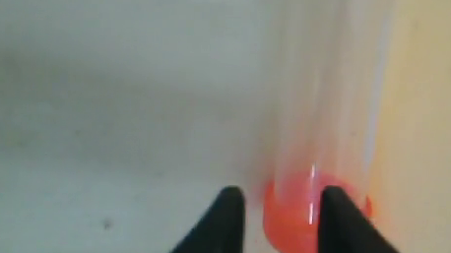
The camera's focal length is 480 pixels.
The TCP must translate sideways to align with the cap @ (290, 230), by 2 millimeters to the right.
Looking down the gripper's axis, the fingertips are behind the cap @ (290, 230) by 23 millimeters.
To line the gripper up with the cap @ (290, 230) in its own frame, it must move 19 millimeters down.
